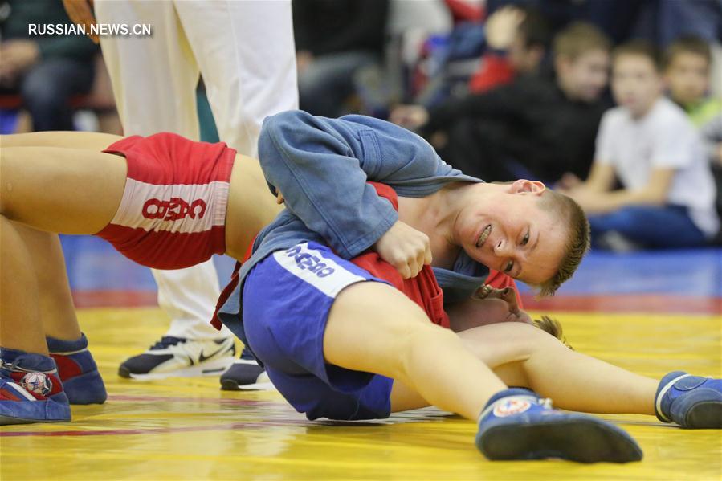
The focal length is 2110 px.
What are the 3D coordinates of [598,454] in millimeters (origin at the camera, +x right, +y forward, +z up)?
(401, 3562, -360)

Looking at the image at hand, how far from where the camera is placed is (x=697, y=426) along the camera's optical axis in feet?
14.1

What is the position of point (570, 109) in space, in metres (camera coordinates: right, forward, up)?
(1.56, 15.71, 0.97)

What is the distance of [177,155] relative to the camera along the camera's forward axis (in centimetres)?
528

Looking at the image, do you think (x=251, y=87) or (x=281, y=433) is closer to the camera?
(x=281, y=433)

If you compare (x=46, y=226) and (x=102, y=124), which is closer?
(x=46, y=226)

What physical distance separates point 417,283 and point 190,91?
2166mm

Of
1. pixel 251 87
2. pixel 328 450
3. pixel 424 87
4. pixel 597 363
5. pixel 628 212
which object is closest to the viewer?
pixel 328 450

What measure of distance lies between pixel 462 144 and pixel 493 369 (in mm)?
11466

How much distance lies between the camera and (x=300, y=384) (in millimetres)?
4555

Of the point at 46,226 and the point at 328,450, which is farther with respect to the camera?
the point at 46,226

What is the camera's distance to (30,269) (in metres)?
4.68

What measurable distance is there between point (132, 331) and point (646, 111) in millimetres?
7515

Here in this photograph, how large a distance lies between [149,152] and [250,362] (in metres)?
1.00

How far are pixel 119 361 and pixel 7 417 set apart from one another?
2.14m

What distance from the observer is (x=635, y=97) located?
14.6 m

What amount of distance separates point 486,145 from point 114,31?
31.9 ft

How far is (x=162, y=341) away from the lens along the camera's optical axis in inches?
256

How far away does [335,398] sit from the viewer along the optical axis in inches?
180

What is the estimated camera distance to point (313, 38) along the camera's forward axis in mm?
17672

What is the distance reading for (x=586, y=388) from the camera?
4.54m

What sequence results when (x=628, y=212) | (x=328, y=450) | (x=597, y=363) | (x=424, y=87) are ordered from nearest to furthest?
(x=328, y=450) → (x=597, y=363) → (x=628, y=212) → (x=424, y=87)

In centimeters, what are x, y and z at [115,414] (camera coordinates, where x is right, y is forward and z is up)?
(-56, 484, -40)
